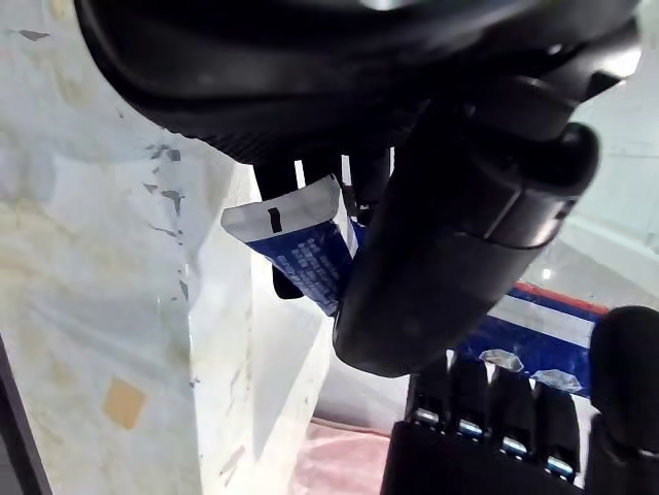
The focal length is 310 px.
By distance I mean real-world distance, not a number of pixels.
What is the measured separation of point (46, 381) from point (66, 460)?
0.207ft

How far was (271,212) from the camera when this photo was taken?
8.6 centimetres

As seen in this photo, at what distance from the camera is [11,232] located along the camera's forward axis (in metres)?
0.17

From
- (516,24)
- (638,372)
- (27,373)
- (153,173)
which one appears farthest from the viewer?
(27,373)

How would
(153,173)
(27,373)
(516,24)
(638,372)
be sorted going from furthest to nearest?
(27,373) → (153,173) → (638,372) → (516,24)

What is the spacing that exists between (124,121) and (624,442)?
0.23m

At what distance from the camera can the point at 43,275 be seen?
171mm

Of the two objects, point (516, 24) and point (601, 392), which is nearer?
point (516, 24)

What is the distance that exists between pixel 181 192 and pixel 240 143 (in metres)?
0.10

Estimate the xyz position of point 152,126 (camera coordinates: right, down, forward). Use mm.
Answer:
(-85, -60, 138)

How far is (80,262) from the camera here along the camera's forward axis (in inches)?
6.45

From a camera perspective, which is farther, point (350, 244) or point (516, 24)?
point (350, 244)

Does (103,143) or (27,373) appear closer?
(103,143)

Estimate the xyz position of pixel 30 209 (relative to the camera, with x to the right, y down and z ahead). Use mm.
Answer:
(-164, -27, 162)

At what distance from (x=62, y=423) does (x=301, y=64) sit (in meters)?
0.27

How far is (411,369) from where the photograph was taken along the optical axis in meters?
0.09

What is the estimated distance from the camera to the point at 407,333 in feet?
0.23

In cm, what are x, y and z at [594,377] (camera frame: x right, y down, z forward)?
(8.4, 3.9, 10.4)

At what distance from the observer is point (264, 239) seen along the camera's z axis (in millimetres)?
87

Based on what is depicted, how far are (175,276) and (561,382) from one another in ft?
0.59

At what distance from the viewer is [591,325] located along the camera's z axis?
120 millimetres

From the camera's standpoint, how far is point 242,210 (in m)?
0.09

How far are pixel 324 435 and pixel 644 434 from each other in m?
0.75
